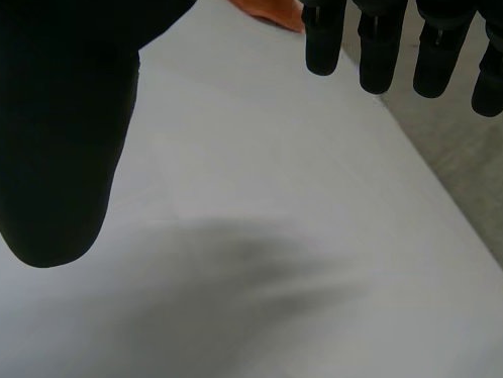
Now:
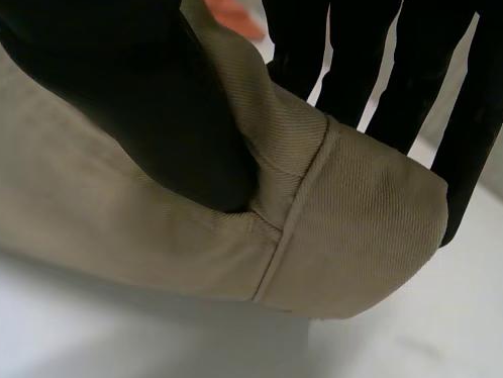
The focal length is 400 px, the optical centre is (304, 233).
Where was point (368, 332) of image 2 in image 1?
[248, 357]
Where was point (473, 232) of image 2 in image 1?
[445, 286]
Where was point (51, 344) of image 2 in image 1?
out of view
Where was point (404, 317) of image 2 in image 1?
[305, 354]
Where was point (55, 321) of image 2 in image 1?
out of view
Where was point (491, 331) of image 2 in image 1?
out of view
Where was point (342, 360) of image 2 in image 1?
out of view
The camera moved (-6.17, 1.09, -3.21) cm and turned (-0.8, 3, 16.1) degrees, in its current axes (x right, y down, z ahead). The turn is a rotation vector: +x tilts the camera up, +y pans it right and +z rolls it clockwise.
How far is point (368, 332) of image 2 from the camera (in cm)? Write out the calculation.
Match in image 1: (248, 357)
Lens distortion: small
With the camera's turn undone = (248, 357) rotated by (0.8, -3, -16.1) degrees = (263, 365)
Parallax in x = 263 - 368 = -105 px
Pixels from centre = 263 - 304 = -41 px
Depth = (focal length * move right - pixels from centre * move ahead) / parallax = (400 * (-6.17) - (-41) * (-3.21)) / (-105) = (-2468 - 131.61) / (-105) = -2599.61 / (-105) = 24.8 cm
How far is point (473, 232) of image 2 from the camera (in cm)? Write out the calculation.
Match in image 1: (445, 286)
Lens distortion: small
With the camera's turn undone = (445, 286) rotated by (0.8, -3, -16.1) degrees = (430, 242)
Parallax in x = 430 - 473 = -43 px
Pixels from centre = 430 - 304 = 126 px
Depth = (focal length * move right - pixels from centre * move ahead) / parallax = (400 * (-6.17) - 126 * (-3.21)) / (-43) = (-2468 - (-404.46)) / (-43) = -2063.54 / (-43) = 48.0 cm
